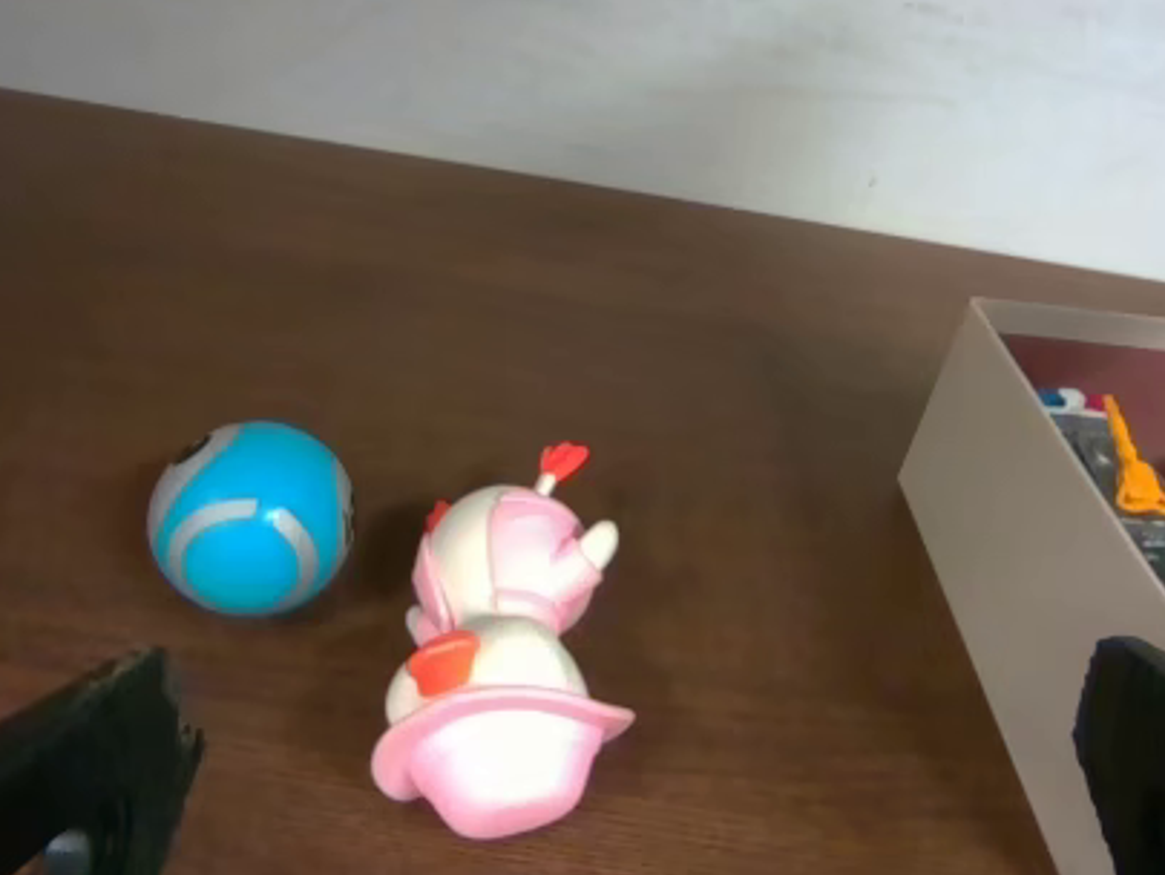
the blue ball vs the pink-and-white toy seen at (499, 732), which is further away
[A] the pink-and-white toy
[B] the blue ball
B
I need the width of the blue ball.
[A] 3 inches
[B] 2 inches
B
